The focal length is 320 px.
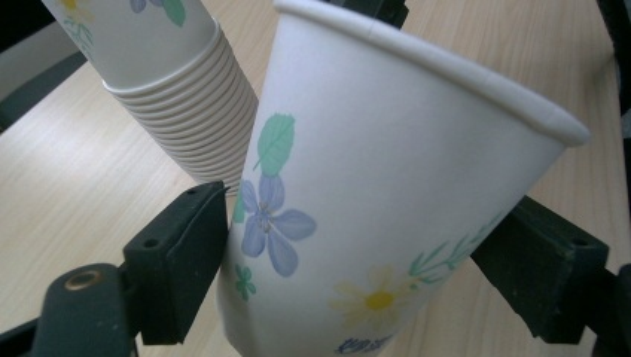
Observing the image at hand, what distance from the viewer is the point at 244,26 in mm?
402

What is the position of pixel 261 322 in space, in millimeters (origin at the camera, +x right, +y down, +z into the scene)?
(-13, 35, 78)

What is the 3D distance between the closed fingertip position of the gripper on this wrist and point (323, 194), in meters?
0.056

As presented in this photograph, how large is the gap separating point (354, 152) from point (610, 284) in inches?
2.17

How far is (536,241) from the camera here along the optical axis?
2.68 inches

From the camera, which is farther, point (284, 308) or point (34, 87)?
point (34, 87)

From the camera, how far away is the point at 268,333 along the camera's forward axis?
78mm

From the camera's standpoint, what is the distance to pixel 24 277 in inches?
9.67

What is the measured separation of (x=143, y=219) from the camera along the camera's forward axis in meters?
0.249

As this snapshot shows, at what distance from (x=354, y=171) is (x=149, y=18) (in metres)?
0.141

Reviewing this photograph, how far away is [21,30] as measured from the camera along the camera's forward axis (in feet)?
2.613

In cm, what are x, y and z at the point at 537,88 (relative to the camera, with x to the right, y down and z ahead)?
(15.7, -6.4, 22.7)

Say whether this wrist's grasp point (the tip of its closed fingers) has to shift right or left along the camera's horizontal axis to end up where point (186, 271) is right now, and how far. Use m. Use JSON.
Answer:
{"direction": "left", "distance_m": 0.038}

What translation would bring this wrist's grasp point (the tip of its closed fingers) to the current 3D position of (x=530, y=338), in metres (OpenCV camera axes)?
(0.088, 0.065, 0.031)

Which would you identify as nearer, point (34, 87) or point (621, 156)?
point (621, 156)

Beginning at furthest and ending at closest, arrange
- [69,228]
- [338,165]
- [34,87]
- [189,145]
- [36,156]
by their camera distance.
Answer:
[34,87]
[36,156]
[69,228]
[189,145]
[338,165]

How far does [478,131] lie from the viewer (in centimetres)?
4.9

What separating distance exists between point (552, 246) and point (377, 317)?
1.51 inches

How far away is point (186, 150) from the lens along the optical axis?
20.1 cm

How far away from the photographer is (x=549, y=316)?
6.6 cm

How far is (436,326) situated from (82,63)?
1.321 meters

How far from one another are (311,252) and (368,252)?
1.1cm

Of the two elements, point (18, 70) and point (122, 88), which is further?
point (18, 70)

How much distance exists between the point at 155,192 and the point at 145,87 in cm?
12.5

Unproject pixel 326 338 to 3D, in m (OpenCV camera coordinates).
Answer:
(0.002, 0.036, 0.072)

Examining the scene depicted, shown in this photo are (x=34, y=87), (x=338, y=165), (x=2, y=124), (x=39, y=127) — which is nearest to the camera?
(x=338, y=165)

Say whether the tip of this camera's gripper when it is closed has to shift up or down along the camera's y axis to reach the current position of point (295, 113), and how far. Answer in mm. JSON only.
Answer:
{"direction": "up", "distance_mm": 19}
